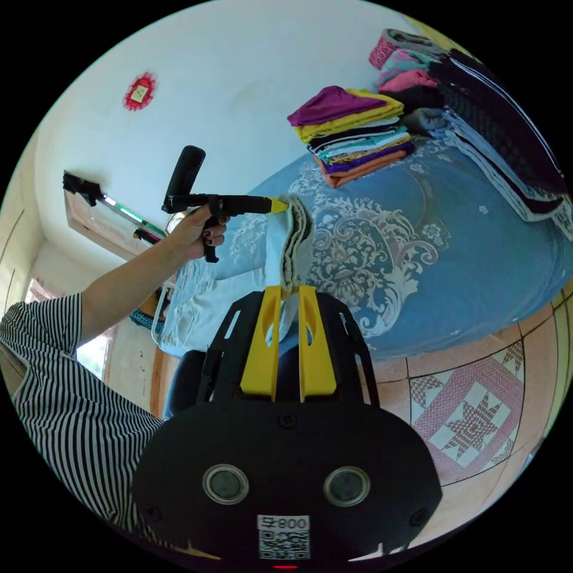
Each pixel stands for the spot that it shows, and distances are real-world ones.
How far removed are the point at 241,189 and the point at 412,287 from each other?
5.847 feet

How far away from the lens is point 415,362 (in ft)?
3.042

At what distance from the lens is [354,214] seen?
2.104 feet

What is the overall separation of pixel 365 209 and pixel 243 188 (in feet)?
4.673

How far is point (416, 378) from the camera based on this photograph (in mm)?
886

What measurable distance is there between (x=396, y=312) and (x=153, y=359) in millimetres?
5520

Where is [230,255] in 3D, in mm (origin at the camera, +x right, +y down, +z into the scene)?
(-451, -279, 1211)

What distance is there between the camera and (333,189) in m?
0.786

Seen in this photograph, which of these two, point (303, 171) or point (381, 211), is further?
point (303, 171)

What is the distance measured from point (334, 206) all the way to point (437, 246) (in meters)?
0.503

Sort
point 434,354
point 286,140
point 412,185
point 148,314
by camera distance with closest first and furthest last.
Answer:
1. point 412,185
2. point 434,354
3. point 286,140
4. point 148,314

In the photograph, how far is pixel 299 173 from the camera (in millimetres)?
1095

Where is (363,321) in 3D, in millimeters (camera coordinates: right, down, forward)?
(220, 88, 467)

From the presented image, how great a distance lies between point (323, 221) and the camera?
73.8cm

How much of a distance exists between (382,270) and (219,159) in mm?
1694

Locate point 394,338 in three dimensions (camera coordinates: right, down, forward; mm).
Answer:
(306, 135, 423)

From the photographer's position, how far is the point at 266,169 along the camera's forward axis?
1.345 meters

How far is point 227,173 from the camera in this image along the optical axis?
1.371 meters

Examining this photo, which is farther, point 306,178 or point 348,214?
point 306,178

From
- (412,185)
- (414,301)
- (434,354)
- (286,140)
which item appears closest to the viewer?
(414,301)

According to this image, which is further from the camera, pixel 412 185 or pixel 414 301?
pixel 412 185

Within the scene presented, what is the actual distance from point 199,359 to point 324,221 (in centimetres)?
104.9

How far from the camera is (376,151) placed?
0.590 m
